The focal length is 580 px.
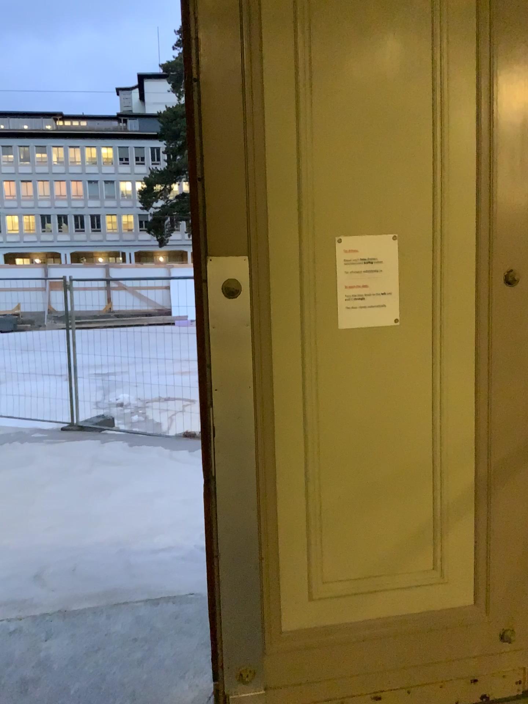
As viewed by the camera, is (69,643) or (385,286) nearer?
(385,286)

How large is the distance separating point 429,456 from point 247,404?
660 millimetres

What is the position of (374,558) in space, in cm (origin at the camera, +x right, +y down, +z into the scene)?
(38, 73, 199)

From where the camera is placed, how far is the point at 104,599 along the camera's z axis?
2797mm

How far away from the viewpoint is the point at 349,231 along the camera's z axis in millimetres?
1869

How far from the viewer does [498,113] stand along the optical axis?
190 cm

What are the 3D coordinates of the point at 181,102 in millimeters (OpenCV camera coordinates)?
(-257, -767, 1849)

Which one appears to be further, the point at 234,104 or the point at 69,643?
the point at 69,643

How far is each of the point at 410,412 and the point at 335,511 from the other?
1.36 feet

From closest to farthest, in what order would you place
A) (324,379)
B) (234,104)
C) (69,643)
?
(234,104) < (324,379) < (69,643)

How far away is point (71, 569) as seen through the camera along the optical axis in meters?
3.16

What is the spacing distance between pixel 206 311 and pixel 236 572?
0.85m

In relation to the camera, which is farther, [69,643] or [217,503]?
[69,643]

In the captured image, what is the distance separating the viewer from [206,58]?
1739 millimetres

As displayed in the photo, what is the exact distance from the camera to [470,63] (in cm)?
187

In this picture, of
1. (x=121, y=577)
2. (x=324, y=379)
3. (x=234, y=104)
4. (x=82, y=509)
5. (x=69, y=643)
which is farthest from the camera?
(x=82, y=509)

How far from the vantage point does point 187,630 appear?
2502 millimetres

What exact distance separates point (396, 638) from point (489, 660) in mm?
374

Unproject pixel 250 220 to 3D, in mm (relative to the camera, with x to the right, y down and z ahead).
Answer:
(-39, -382, 1798)

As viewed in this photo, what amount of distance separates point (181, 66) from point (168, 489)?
3.34 metres

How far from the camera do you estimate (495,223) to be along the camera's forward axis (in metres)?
1.93

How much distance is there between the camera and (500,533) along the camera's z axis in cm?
205

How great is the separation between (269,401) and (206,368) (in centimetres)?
23
